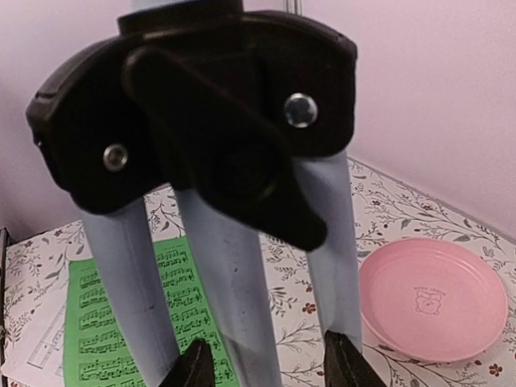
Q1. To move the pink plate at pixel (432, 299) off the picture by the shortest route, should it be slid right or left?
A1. Right

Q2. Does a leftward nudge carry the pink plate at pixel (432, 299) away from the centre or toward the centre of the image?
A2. Toward the centre

